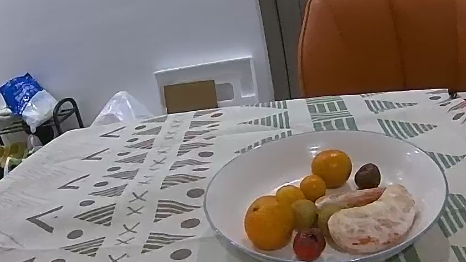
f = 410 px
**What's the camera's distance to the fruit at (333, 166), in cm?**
36.8 centimetres.

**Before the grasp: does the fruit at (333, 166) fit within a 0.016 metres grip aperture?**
Nope.

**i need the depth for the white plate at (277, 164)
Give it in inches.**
16.2 inches.

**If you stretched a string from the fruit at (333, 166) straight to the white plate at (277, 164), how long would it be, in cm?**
6.2 centimetres.

